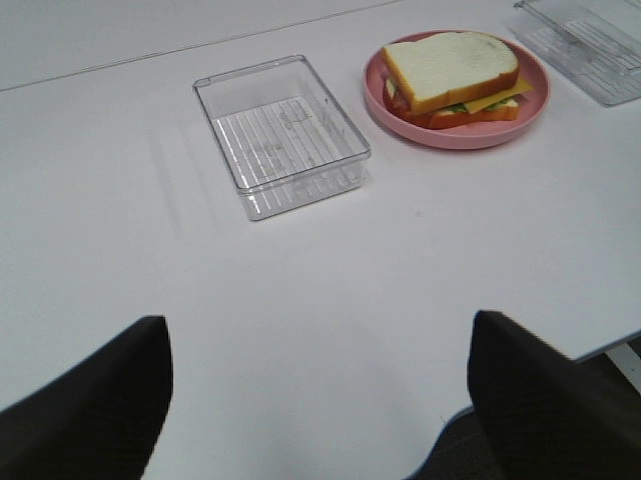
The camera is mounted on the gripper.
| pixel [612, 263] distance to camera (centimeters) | 43.2 |
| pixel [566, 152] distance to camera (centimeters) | 52.7 |
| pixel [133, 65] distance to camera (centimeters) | 66.1 |
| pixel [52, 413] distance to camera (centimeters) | 7.6 |
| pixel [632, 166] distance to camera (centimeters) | 51.0 |
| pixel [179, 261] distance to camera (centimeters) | 44.6 |
